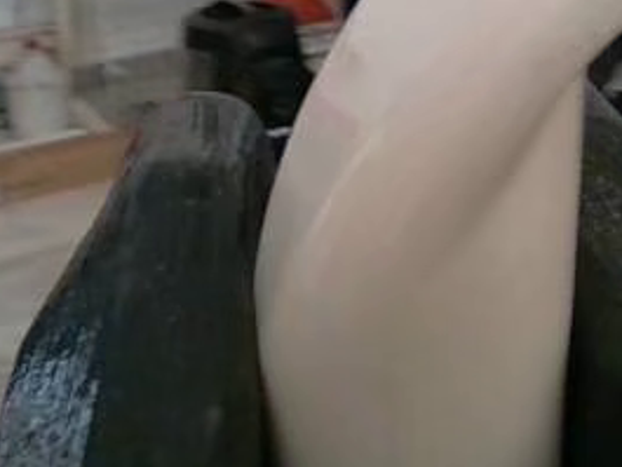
If I'm looking through this camera, how far away is the point at [313, 454]?
Answer:
Roughly 63 mm.
Depth estimate for the point at [313, 299], please.
Answer:
Roughly 59 mm.
Need depth of the point at [562, 393] from the camera.
Answer:
Roughly 64 mm.
Distance of the point at [50, 329] from the lens?
Answer:
Roughly 66 mm.
Let me know whether the point at [280, 371] is farther from the camera than 100 mm. (yes/no)
Answer:
No.
what is distance of the point at [217, 264] to the camera
Answer:
Roughly 67 mm.
From where this photo was taken, how far away is the point at [278, 409]?
Answer:
Roughly 63 mm.
